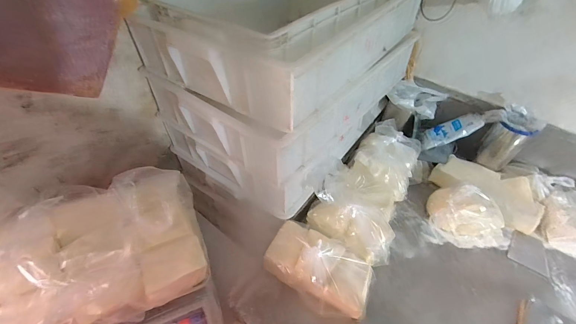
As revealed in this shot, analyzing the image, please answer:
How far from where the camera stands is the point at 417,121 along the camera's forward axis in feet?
3.03

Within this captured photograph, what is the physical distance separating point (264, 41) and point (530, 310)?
759 mm

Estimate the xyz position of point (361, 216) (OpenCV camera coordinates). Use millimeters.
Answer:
(162, 122, 614)

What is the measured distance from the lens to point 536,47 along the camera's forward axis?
0.68m

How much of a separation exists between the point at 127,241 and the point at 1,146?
287 millimetres

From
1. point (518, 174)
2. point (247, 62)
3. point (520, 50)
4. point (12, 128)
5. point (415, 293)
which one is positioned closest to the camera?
point (247, 62)

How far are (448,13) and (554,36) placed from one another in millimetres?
237

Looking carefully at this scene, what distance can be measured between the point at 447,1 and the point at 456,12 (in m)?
0.04

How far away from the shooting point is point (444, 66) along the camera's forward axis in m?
0.83

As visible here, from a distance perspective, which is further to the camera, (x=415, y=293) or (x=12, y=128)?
(x=415, y=293)

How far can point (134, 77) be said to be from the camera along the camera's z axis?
24.67 inches

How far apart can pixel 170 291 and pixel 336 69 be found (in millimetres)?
466

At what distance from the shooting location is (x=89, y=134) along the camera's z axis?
61.1cm

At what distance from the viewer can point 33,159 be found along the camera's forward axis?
1.796 ft

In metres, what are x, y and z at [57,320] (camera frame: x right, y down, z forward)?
(-0.296, 0.203, 0.356)

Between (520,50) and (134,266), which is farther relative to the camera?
(520,50)

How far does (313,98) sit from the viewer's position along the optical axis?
45.1 cm

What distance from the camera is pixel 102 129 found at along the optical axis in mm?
625

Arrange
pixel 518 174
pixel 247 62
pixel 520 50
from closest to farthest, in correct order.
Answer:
pixel 247 62 → pixel 520 50 → pixel 518 174

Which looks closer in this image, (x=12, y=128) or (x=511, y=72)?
(x=12, y=128)

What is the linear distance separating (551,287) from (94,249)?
38.26 inches

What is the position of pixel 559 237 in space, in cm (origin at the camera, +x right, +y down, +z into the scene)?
(71.8, 19.9, 73.4)

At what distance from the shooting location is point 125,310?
421 mm
